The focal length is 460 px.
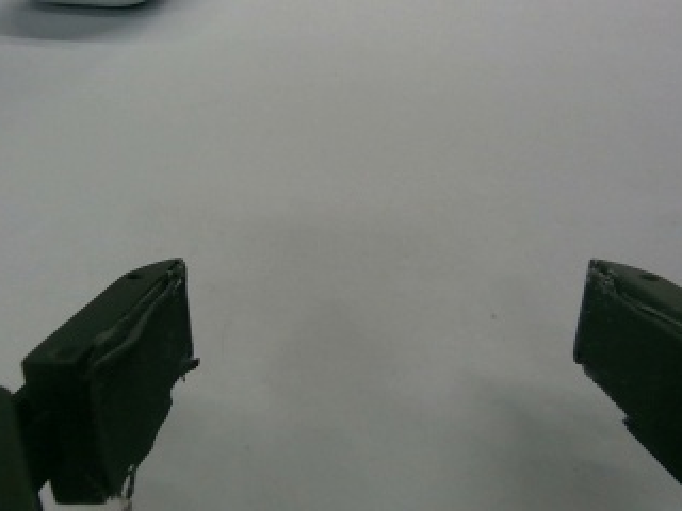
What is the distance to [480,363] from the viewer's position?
12.6 centimetres

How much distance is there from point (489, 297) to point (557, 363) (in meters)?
0.026

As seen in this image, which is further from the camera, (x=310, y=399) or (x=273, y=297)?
(x=273, y=297)

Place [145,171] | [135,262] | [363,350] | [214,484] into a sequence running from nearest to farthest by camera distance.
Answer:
[214,484] < [363,350] < [135,262] < [145,171]

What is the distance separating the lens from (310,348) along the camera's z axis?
132mm

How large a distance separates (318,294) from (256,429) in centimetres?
4.3

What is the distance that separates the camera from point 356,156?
182mm

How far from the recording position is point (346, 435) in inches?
4.58

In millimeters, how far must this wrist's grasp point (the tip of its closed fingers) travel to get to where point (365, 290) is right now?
31

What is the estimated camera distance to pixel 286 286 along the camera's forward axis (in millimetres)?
146

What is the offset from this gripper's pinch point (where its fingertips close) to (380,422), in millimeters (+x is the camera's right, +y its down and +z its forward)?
(1, 36, 6)

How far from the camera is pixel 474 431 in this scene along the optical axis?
0.378 feet

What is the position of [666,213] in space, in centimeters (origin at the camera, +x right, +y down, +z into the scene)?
(11.0, -1.4, 15.5)

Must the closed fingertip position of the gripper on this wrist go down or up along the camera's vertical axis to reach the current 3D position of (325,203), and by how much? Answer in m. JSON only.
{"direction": "up", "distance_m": 0.025}

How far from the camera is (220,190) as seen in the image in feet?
0.575

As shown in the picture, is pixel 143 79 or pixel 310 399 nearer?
pixel 310 399

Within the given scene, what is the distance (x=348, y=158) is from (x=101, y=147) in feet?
0.349

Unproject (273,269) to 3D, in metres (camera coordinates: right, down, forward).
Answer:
(-0.022, 0.004, 0.150)

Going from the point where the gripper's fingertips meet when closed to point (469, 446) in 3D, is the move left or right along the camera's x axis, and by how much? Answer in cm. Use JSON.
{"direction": "right", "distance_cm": 2.2}

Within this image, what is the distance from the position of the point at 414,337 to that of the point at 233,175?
0.314 ft

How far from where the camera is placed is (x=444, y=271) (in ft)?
0.478

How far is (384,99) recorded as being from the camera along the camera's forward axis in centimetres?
20.6

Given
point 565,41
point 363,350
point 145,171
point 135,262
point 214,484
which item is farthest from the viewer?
point 565,41

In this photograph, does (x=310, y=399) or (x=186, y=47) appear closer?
(x=310, y=399)

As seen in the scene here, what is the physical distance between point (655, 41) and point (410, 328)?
204 mm

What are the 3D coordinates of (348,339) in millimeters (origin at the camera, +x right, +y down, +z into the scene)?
(2, 24, 133)

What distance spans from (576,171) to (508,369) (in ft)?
0.286
